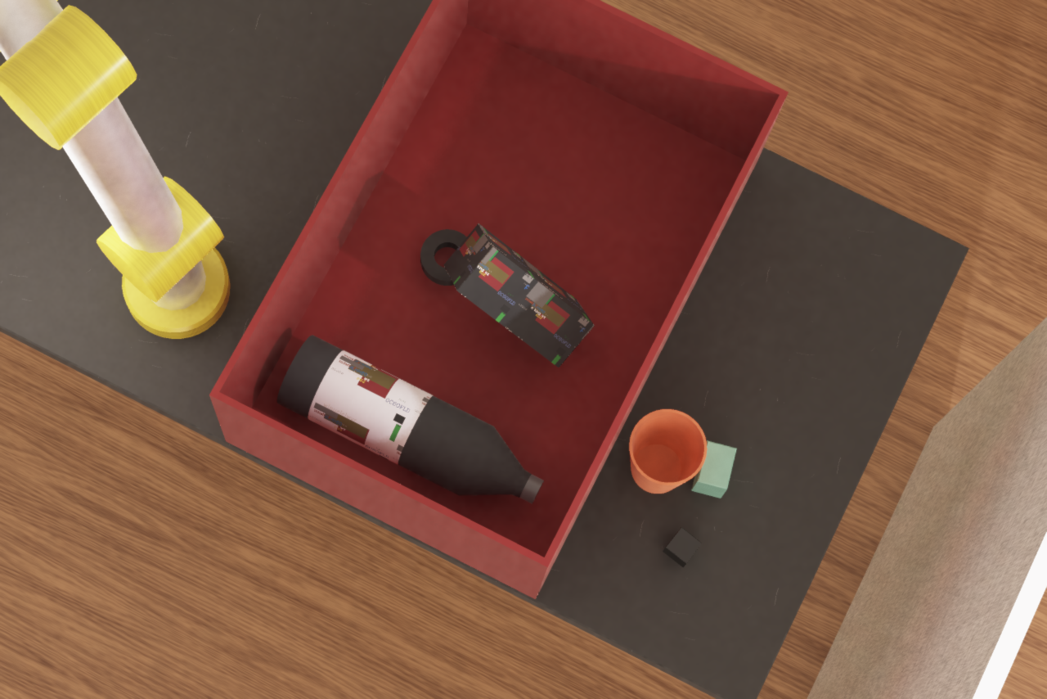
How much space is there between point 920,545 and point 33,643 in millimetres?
1279

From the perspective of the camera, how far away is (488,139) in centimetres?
260.2

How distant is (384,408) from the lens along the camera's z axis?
2417 millimetres

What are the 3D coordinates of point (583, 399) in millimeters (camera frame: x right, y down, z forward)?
(70, 59, 2523)

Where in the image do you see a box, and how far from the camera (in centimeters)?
(518, 295), 241.5 centimeters

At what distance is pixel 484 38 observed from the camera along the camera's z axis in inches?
103.80

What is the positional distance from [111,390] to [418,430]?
37.77 inches

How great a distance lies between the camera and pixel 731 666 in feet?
8.05

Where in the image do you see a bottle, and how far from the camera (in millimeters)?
(402,423), 2415 millimeters

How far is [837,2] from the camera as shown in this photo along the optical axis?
3462 mm

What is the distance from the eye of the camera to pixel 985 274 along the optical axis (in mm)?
3354

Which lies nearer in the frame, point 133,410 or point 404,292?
point 404,292

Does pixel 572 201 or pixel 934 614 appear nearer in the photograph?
pixel 934 614

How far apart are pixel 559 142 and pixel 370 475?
551 mm

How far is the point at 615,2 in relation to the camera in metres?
3.44

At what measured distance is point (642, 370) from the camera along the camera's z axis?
90.98 inches

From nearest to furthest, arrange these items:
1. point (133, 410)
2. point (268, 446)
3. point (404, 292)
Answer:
1. point (268, 446)
2. point (404, 292)
3. point (133, 410)

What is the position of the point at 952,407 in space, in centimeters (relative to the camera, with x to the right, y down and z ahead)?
(65.4, 8.8, 329.4)

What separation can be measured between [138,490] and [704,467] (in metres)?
1.07
